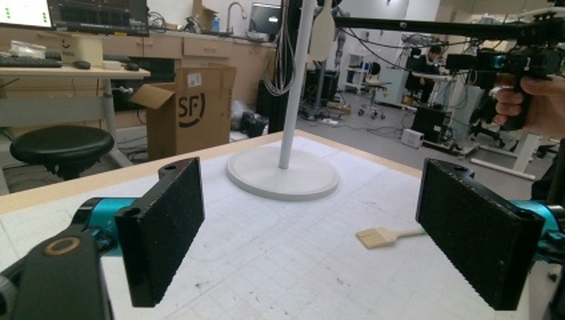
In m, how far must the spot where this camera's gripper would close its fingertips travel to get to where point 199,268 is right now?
0.235

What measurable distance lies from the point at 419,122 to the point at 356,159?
2814 mm

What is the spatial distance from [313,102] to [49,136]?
2998 millimetres

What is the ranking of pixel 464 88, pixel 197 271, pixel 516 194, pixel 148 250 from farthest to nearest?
pixel 464 88 → pixel 516 194 → pixel 197 271 → pixel 148 250

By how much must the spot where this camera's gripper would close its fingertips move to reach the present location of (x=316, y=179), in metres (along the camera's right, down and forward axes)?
(0.050, 0.027, 0.395)

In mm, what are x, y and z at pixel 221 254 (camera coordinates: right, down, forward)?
(-68, 106, 324)

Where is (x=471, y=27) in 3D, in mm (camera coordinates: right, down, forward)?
(650, -456, 990)

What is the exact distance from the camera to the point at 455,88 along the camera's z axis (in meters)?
3.151

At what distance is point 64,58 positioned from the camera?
147.3cm

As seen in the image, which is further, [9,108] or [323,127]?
[323,127]

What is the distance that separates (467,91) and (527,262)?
3.664 meters

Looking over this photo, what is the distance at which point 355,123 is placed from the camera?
3.680 m

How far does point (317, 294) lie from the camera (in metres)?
0.287

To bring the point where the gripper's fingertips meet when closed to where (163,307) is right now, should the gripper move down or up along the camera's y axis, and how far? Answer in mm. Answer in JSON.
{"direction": "down", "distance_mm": 123}

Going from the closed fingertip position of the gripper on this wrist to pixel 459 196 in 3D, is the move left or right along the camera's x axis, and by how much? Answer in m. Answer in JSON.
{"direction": "right", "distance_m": 0.041}

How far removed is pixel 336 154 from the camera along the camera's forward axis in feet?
2.226

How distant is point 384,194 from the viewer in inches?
20.13

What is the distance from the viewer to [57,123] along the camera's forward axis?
170.7 centimetres

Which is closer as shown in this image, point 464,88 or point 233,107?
point 233,107

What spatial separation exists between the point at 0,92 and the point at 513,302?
2.337 metres

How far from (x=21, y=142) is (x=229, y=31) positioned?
285.7 centimetres

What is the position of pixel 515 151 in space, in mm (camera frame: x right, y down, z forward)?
(2695, -95, 3325)

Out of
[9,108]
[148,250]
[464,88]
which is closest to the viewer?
[148,250]

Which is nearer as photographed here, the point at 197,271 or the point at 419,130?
the point at 197,271

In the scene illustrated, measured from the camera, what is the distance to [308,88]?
3702 mm

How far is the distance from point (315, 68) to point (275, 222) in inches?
138.10

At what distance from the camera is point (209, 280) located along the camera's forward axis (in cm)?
28.8
